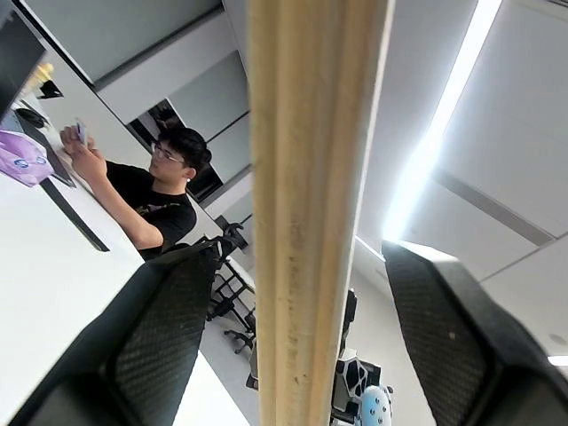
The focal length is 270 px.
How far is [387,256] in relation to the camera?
0.333 ft

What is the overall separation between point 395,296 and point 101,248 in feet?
2.43

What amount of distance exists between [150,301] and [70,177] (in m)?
1.06

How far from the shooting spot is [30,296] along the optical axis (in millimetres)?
357

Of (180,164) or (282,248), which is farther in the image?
(180,164)

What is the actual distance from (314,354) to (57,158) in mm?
1104

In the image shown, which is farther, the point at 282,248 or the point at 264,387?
the point at 264,387

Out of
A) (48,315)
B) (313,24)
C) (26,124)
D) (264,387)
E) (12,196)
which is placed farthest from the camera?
(26,124)

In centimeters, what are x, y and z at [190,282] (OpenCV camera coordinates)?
(-3.1, 1.6, 8.0)

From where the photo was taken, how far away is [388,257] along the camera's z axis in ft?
0.33

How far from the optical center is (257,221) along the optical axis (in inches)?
3.08

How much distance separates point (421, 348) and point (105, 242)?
0.81 meters

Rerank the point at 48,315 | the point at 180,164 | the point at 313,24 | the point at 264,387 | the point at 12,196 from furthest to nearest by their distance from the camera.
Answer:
the point at 180,164 → the point at 12,196 → the point at 48,315 → the point at 264,387 → the point at 313,24

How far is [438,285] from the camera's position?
0.06 meters

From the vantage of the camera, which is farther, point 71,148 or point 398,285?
point 71,148

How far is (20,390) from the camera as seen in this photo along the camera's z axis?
254mm

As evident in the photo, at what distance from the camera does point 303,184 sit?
7.0 centimetres

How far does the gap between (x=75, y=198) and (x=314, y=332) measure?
0.92m

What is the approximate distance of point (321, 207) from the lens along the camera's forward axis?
0.07m

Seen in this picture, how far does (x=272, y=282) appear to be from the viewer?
86 mm

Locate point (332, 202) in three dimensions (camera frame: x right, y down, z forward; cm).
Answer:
(1.0, -0.7, 7.2)

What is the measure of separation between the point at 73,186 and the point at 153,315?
98.4 centimetres

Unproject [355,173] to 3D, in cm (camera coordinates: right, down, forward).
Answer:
(1.6, -1.5, 6.9)
